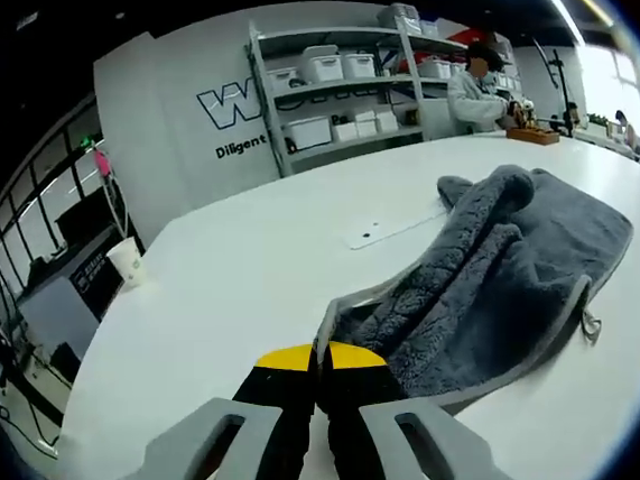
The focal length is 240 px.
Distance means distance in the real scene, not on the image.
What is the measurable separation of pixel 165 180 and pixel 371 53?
2760 mm

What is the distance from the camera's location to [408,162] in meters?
0.67

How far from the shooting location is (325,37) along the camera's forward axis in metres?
1.64

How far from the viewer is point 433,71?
6.692ft

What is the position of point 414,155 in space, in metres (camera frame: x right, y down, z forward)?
(0.331, -0.296, 0.752)

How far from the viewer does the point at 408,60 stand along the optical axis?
5.791ft

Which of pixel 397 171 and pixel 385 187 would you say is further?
pixel 397 171

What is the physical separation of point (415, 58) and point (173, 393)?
3.67 meters

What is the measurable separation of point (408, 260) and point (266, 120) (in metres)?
2.39

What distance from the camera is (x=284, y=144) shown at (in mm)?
1742

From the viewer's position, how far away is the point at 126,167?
1.68 metres

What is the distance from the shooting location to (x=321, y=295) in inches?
9.70

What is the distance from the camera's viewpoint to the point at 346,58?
5.352 feet

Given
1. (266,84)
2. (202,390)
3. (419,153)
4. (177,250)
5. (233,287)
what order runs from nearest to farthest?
1. (202,390)
2. (233,287)
3. (177,250)
4. (419,153)
5. (266,84)

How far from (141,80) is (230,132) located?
121.1 cm

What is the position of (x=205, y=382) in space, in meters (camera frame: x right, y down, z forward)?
(-0.101, 0.128, 0.166)

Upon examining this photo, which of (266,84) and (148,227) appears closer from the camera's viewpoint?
(266,84)

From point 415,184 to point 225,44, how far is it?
8.433 feet

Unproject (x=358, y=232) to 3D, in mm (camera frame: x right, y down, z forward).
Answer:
(56, -11, 349)

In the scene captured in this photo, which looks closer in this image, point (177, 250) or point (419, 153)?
point (177, 250)

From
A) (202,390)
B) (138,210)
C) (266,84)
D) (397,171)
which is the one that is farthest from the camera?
(138,210)

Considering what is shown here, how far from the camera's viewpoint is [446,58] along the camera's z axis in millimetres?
2375

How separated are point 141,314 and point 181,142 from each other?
228.5 cm
